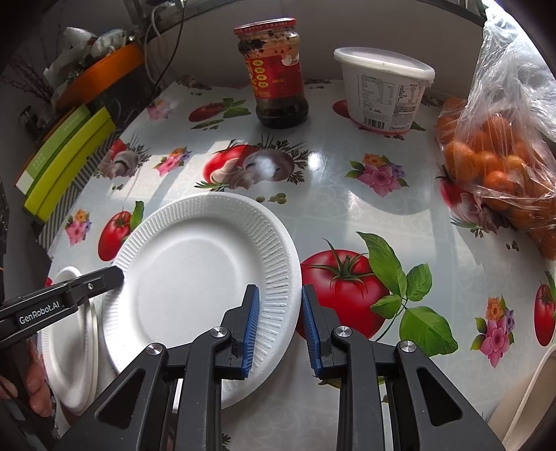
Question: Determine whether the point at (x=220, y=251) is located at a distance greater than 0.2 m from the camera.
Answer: No.

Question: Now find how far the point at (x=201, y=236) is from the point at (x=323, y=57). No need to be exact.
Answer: Approx. 0.37 m.

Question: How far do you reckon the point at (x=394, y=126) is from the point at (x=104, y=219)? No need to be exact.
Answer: Approx. 0.38 m.

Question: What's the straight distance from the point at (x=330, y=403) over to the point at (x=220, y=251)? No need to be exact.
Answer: Approx. 0.13 m.

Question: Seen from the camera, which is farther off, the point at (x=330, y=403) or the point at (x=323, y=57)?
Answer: The point at (x=323, y=57).

